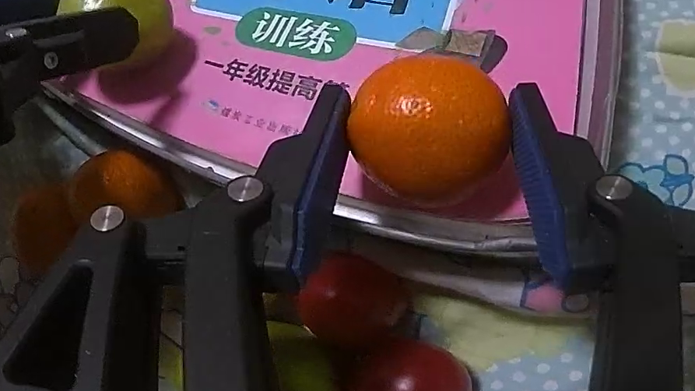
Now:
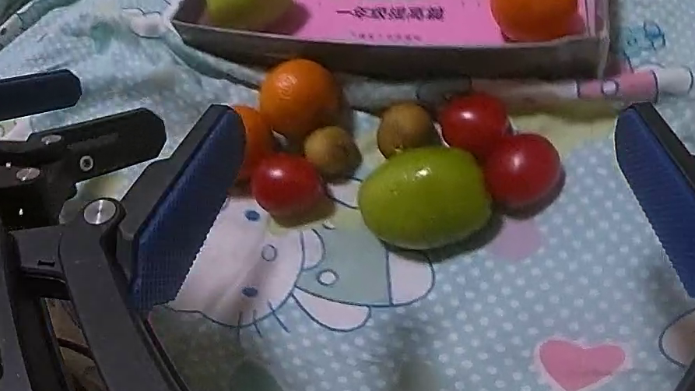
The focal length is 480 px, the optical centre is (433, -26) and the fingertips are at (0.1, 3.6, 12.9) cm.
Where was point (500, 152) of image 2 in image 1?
[379, 361]
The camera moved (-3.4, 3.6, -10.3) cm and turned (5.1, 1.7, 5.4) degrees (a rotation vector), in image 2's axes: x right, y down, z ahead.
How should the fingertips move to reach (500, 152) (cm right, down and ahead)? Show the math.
In image 1: (379, 361)
Lens distortion: too large to triangulate
Depth by eye ≈ 18.0 cm
Right of the camera ≈ 2.6 cm
Down from the camera ≈ 7.1 cm
Offset = (right, down, depth) − fingertips = (2.6, 7.1, 18.0) − (0.1, 3.6, 12.9) = (2.5, 3.5, 5.1) cm
Between the fingers? no
